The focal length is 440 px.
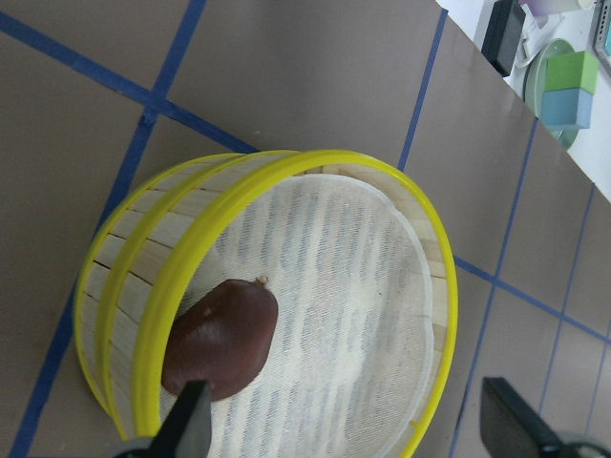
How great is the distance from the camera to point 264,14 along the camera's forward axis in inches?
13.19

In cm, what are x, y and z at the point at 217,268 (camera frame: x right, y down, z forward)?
(-4.9, 2.2, 23.6)

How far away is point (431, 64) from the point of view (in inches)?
18.07

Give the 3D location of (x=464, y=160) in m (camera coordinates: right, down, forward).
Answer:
(0.179, -0.078, 0.512)

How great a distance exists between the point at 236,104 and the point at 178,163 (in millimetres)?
64

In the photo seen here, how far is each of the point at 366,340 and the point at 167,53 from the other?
9.46 inches

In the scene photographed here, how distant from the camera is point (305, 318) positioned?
11.20 inches

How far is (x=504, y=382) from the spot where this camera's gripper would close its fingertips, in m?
0.055

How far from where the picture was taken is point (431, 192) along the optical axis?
1.574ft

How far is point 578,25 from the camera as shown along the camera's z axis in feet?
2.702

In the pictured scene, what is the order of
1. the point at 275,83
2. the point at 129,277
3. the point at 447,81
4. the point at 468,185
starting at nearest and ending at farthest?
the point at 129,277 < the point at 275,83 < the point at 447,81 < the point at 468,185

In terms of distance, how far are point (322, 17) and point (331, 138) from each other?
3.92 inches

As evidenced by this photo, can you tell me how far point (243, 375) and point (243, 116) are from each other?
0.635 feet

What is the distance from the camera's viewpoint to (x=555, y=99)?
743 millimetres

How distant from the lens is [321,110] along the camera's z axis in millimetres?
377

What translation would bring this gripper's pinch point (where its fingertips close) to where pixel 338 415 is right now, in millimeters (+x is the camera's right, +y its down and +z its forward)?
(8, 72, 147)

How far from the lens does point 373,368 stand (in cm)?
32.3

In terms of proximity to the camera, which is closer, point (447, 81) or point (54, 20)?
point (54, 20)

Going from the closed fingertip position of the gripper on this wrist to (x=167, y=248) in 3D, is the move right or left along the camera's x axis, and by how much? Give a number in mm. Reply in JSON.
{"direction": "left", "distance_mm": 77}

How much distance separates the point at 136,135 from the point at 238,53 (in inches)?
3.85

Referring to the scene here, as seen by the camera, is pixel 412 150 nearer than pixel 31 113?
No

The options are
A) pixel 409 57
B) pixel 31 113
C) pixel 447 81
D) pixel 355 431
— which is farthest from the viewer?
pixel 447 81

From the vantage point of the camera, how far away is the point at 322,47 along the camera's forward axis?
0.371 m

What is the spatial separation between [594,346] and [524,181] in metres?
0.434

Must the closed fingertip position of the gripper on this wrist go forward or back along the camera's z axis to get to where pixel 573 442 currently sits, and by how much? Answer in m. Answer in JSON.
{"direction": "back", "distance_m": 0.054}

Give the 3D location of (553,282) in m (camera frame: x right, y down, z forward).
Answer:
(0.380, 0.085, 0.689)

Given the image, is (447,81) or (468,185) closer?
(447,81)
